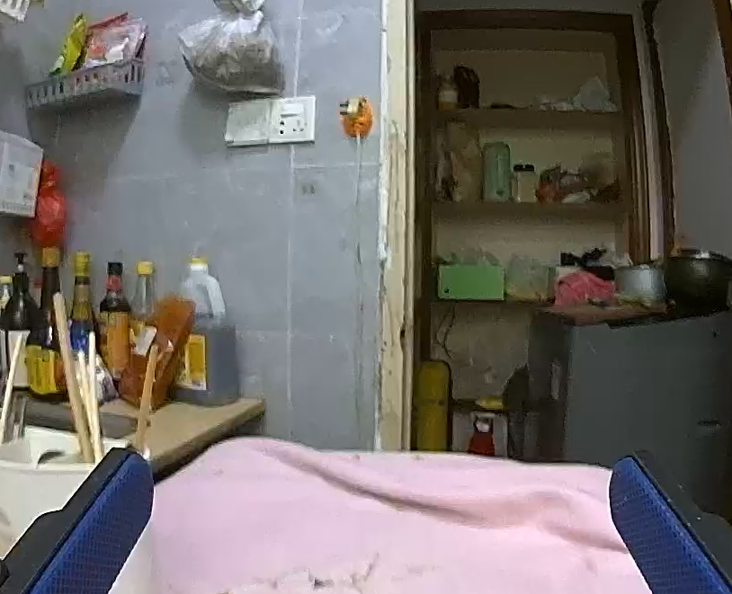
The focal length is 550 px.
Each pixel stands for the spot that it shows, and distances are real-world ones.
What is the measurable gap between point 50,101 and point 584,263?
1.869 meters

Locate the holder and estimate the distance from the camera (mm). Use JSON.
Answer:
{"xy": [21, 502], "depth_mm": 247}

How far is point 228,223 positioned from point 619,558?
0.840 meters

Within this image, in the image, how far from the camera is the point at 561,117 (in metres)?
2.091

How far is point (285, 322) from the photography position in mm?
973

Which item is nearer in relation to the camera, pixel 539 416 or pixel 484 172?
pixel 539 416

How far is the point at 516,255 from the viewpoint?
2.194 m

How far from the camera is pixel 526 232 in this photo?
7.169 ft

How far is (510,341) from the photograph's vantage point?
2.163m

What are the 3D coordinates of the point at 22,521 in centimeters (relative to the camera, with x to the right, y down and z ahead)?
(-19.2, 12.6, 24.8)

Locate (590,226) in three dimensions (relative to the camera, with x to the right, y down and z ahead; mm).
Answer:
(917, -290, 2123)

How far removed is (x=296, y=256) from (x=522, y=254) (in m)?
1.440

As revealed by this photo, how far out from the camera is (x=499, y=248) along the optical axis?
221.1cm

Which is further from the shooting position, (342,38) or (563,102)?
(563,102)

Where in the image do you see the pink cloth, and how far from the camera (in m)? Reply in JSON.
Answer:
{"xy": [425, 592], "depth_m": 0.357}

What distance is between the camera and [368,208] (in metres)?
0.944

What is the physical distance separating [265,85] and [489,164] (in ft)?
4.647

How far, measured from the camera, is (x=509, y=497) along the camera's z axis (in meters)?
0.458

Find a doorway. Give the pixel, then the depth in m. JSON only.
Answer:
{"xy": [560, 188], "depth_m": 2.118}

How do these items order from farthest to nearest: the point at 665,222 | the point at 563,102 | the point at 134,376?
the point at 563,102
the point at 665,222
the point at 134,376
